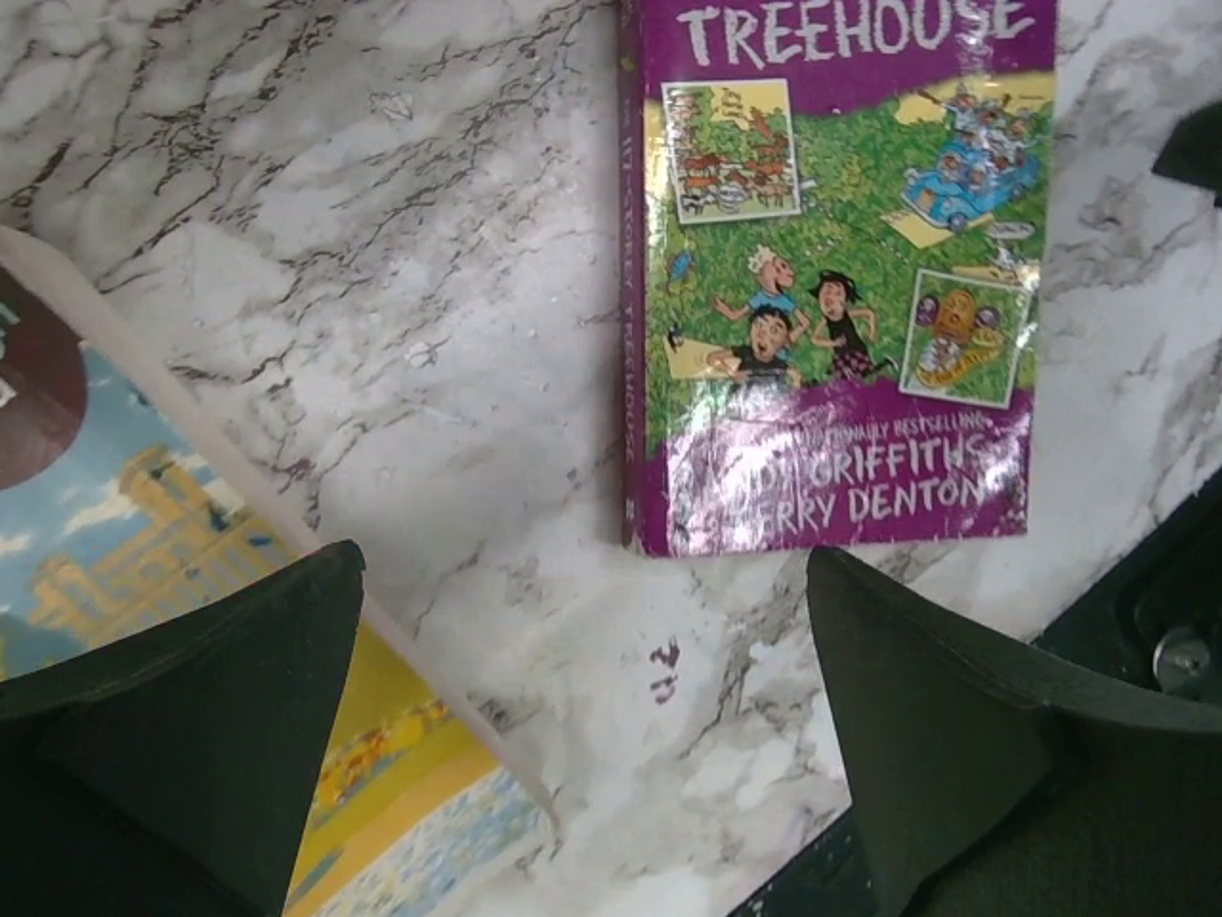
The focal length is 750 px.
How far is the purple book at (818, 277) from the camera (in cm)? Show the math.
Physical size ≈ 13.2 cm
Edges: (621, 277), (1039, 277)
Size in the image = 1039 - 621 = 418 px
Depth = focal length · physical size / size in the image = 750 · 13.2 / 418 = 23.7 cm
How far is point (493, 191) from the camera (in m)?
0.216
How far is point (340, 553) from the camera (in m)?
0.139
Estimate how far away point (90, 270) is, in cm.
18.8
